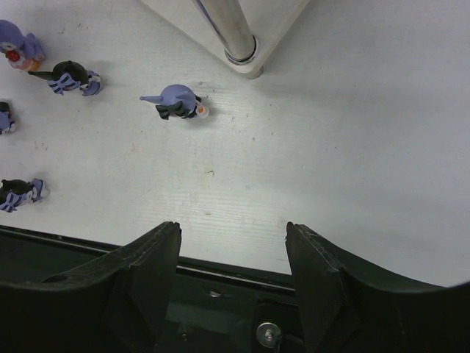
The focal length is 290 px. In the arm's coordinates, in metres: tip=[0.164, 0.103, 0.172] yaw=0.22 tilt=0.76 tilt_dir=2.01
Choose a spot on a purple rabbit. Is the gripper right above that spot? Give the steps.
Purple rabbit: at (177, 101)
Going straight down, the gripper lands at: (262, 171)
Gap right in the image ~ -0.079 m
Gap up in the image ~ 0.073 m
Image right, in the arm's axes = (cos(yaw), sin(yaw)) = (cos(0.22), sin(0.22)) = (0.976, 0.218)
Image up, in the arm's axes = (-sin(yaw), cos(yaw)) = (-0.218, 0.976)
Move = gap right * image right + gap up * image up = -0.079 * (0.976, 0.218) + 0.073 * (-0.218, 0.976) = (-0.093, 0.054) m
Goal = tip + move = (0.164, 0.103) + (-0.093, 0.054) = (0.071, 0.157) m
Distance to move = sqrt((-0.093)**2 + 0.054**2) = 0.108 m
Lined up (within 0.02 m)? 0.108 >= 0.02, so no
